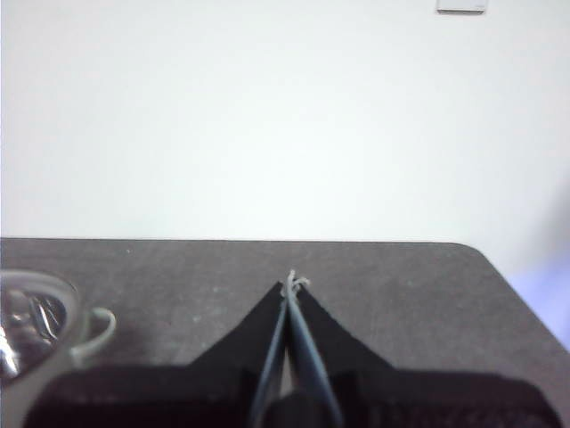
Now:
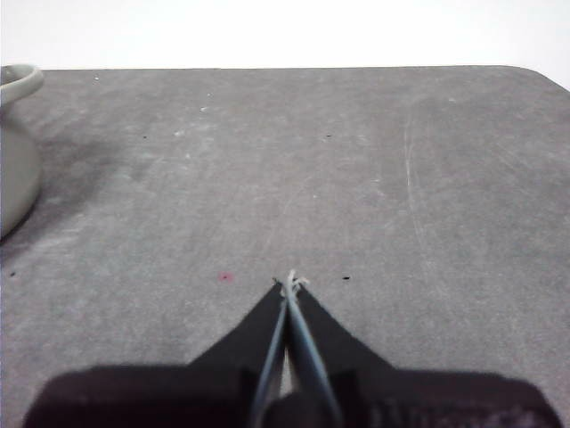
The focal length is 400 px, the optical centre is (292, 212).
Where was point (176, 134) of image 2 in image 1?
[193, 314]
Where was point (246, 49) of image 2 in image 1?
[249, 221]
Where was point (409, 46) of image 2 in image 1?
[377, 225]
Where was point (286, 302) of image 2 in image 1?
on the gripper
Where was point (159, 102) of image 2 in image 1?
[179, 276]
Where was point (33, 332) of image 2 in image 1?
out of view
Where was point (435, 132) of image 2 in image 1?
[392, 320]
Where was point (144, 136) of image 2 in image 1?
[168, 317]
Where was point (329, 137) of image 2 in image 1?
hidden
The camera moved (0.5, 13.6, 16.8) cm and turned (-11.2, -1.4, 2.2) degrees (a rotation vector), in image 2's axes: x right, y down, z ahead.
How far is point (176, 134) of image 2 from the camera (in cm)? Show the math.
Same point in image 1: (193, 314)
Lens distortion: small
Corrected for the turn = (193, 314) rotated by (11.2, 1.4, -2.2) degrees = (209, 237)
Shift in y = 237 - 134 = 103 px
Pixels from centre = 237 - 212 = 25 px
Depth = (focal length · move down - pixels from centre · move ahead) / shift = (400 · 13.6 - 25 · 16.8) / 103 = (5440 - 420) / 103 = 5020 / 103 = 48.7 cm
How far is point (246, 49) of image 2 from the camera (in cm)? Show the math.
Same point in image 1: (249, 221)
Lens distortion: small
Corrected for the turn = (249, 221) rotated by (11.2, 1.4, -2.2) degrees = (257, 144)
Shift in y = 144 - 49 = 95 px
Pixels from centre = 144 - 212 = -68 px
Depth = (focal length · move down - pixels from centre · move ahead) / shift = (400 · 13.6 - (-68) · 16.8) / 95 = (5440 - (-1142.4)) / 95 = 6582.4 / 95 = 69.3 cm
